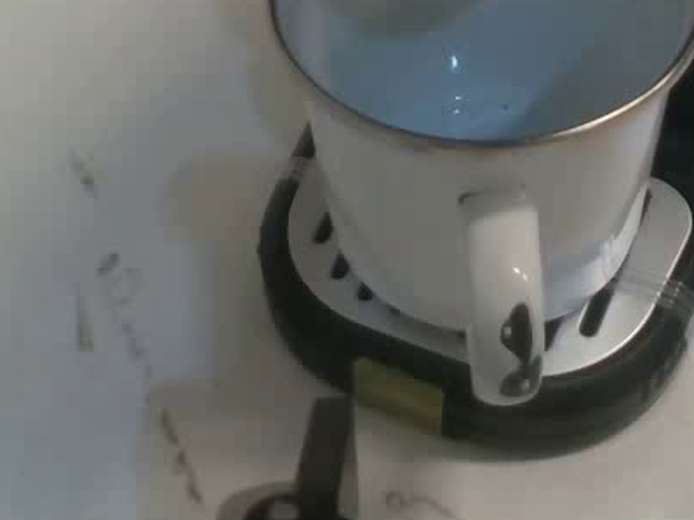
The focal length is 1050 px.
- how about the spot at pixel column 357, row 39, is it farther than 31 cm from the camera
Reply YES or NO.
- NO
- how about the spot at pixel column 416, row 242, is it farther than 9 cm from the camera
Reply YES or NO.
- YES
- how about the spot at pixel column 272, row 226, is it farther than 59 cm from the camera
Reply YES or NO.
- NO
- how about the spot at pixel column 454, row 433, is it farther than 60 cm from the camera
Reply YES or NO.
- NO
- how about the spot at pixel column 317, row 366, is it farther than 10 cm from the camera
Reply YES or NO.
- YES
